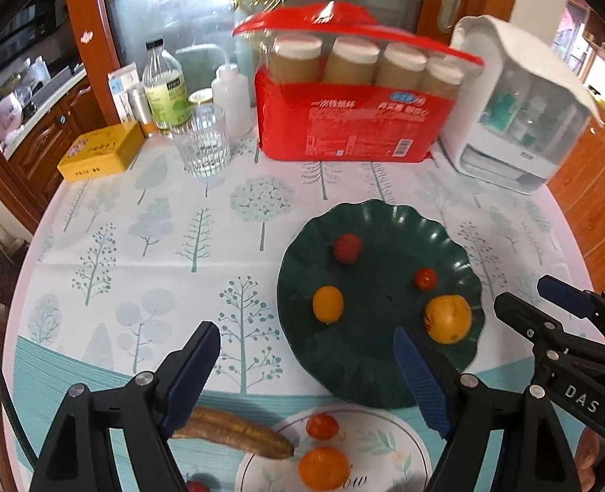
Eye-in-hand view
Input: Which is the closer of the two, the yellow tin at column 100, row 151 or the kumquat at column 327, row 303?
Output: kumquat
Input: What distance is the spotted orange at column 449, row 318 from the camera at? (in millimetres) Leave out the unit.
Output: 218
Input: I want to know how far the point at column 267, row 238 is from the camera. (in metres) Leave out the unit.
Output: 0.318
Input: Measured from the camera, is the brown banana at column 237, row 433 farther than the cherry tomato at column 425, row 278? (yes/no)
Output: no
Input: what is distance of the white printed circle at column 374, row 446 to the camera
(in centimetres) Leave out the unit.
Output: 19.9
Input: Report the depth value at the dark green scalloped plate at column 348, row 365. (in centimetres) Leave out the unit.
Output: 23.6
